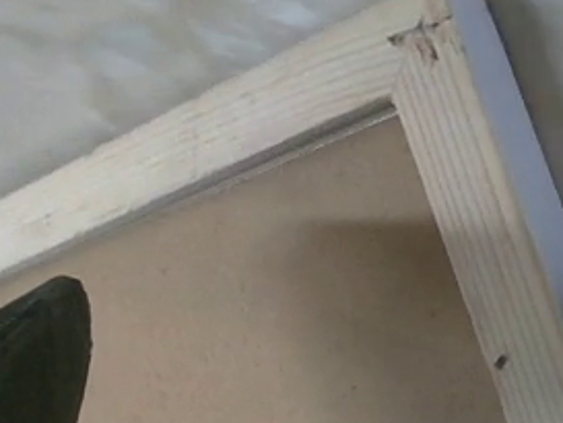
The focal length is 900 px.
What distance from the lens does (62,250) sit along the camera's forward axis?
215mm

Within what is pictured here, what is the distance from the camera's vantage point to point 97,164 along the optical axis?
7.97 inches

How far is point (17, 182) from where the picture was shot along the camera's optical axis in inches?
9.10

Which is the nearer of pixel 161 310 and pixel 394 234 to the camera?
pixel 394 234

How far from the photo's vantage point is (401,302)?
16.9 centimetres

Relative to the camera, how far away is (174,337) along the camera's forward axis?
0.200 m

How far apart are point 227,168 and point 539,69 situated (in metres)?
0.064

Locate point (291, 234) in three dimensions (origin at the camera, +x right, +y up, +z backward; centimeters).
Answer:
(0.2, -0.5, -18.1)

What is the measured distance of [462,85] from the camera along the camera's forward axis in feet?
0.491

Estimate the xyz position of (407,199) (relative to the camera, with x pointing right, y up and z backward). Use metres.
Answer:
(0.024, 0.002, -0.166)

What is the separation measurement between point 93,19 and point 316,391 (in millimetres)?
100

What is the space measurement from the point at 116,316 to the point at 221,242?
0.036 meters

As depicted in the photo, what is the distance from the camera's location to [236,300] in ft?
0.624

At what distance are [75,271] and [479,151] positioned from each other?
108 mm

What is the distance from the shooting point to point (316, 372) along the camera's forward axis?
0.181 m

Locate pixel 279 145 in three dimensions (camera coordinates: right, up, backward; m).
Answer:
(0.000, 0.013, -0.175)

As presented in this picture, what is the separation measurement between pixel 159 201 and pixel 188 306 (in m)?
0.024

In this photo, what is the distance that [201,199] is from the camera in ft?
0.630

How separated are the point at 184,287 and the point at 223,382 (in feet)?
0.073
